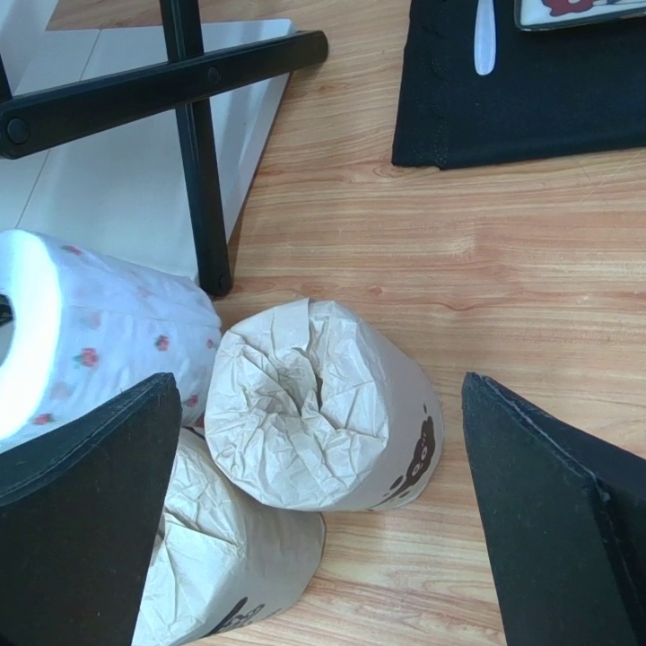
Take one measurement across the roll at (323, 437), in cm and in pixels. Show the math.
True size ≈ 9.9 cm
Opposite edges: (318, 510), (333, 302)
Apparent size = √((333 − 318)² + (510 − 302)²) = 209 px
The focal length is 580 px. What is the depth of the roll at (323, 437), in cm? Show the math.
Distance from the camera = focal length × true size / apparent size = 580 × 9.9 / 209 = 27.5 cm
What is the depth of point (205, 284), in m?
0.44
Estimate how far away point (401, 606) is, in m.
0.34
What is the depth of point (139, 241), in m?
0.48
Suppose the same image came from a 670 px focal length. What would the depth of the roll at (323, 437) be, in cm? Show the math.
Distance from the camera = focal length × true size / apparent size = 670 × 9.9 / 209 = 31.7 cm
